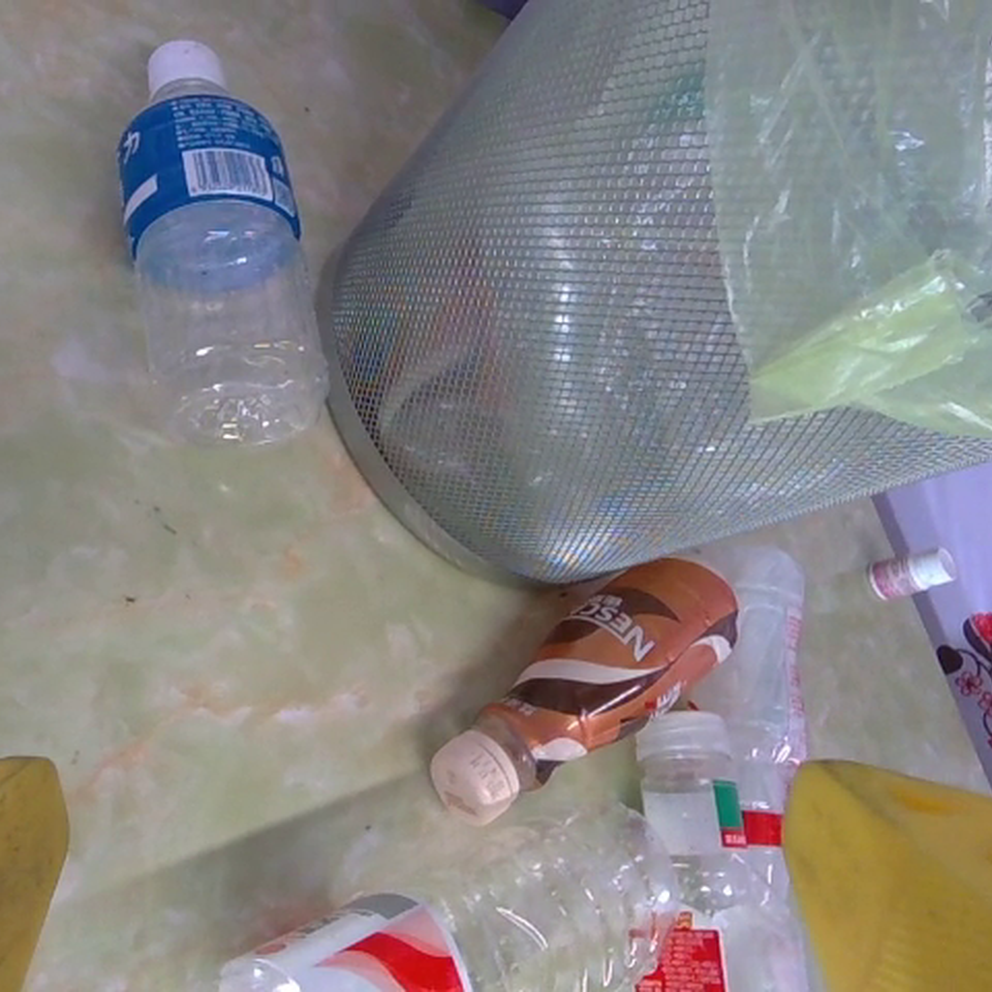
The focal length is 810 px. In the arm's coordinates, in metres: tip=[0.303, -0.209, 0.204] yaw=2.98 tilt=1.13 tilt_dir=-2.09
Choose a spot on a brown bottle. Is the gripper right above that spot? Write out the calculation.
Brown bottle: pixel (616, 662)
Where the gripper would land: (32, 853)
Offset right in the image ≈ 0.196 m
Offset up in the image ≈ 0.082 m
Image right, in the arm's axes = (cos(yaw), sin(yaw)) = (cos(2.98), sin(2.98)) = (-0.987, 0.161)
Image up, in the arm's axes = (-sin(yaw), cos(yaw)) = (-0.161, -0.987)
Move = offset right × image right + offset up × image up = 0.196 × (-0.987, 0.161) + 0.082 × (-0.161, -0.987) = (-0.207, -0.049) m
Target = tip + move = (0.303, -0.209) + (-0.207, -0.049) = (0.096, -0.258) m
Distance to move = √((-0.207)² + (-0.049)²) = 0.213 m
Lined up (within 0.02 m)? 0.213 ≥ 0.02, so no
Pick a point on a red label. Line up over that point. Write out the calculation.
Red label: pixel (765, 831)
Where the gripper would land: (32, 853)
Offset right in the image ≈ 0.300 m
Offset up in the image ≈ 0.026 m
Image right, in the arm's axes = (cos(yaw), sin(yaw)) = (cos(2.98), sin(2.98)) = (-0.987, 0.161)
Image up, in the arm's axes = (-sin(yaw), cos(yaw)) = (-0.161, -0.987)
Move = offset right × image right + offset up × image up = 0.300 × (-0.987, 0.161) + 0.026 × (-0.161, -0.987) = (-0.300, 0.023) m
Target = tip + move = (0.303, -0.209) + (-0.300, 0.023) = (0.003, -0.186) m
Distance to move = √((-0.300)² + 0.023²) = 0.301 m
Already lined up (within 0.02 m)? 0.301 ≥ 0.02, so no
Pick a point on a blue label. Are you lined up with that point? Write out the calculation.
Blue label: pixel (191, 149)
Where the gripper would land: (32, 853)
Offset right in the image ≈ -0.014 m (as if seen from straight overhead; perspective puts the point's pixel right of the landing spot)
Offset up in the image ≈ 0.222 m
Image right, in the arm's axes = (cos(yaw), sin(yaw)) = (cos(2.98), sin(2.98)) = (-0.987, 0.161)
Image up, in the arm's axes = (-sin(yaw), cos(yaw)) = (-0.161, -0.987)
Move = offset right × image right + offset up × image up = -0.014 × (-0.987, 0.161) + 0.222 × (-0.161, -0.987) = (-0.022, -0.221) m
Target = tip + move = (0.303, -0.209) + (-0.022, -0.221) = (0.281, -0.430) m
Distance to move = √((-0.022)² + (-0.221)²) = 0.222 m
Lined up (within 0.02 m)? 0.222 ≥ 0.02, so no
